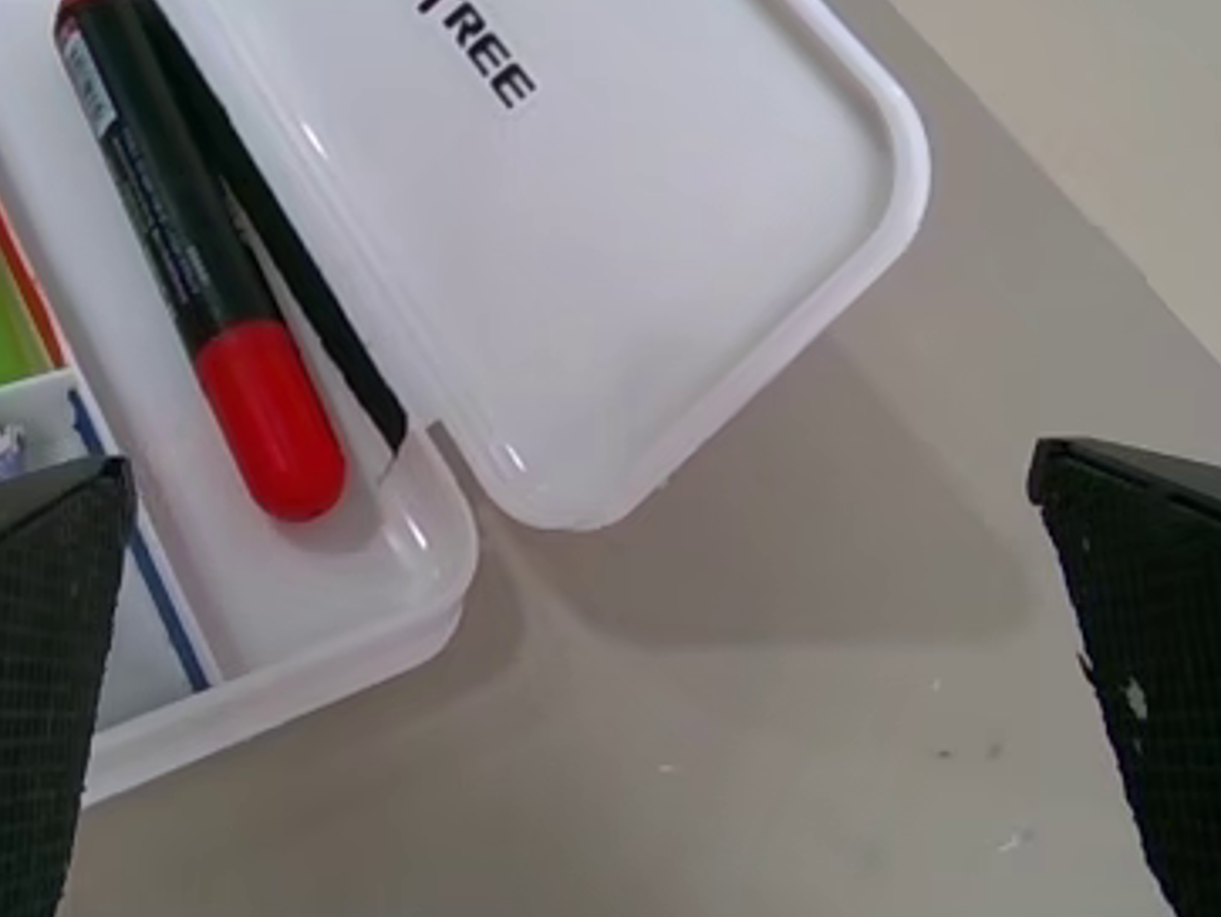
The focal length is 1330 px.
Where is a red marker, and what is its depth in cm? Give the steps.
Pixel: (247, 362)
Edge pixels: (157, 271), (238, 235)
Span in pixels = sqrt((238 - 157)^2 + (271 - 235)^2) = 89 px
Actual span ≈ 1.6 cm
Distance = focal length * actual span / span in pixels = 1330 * 1.6 / 89 = 23.9 cm
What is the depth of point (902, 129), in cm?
17.7
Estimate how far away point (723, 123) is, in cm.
19.5
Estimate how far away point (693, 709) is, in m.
0.22
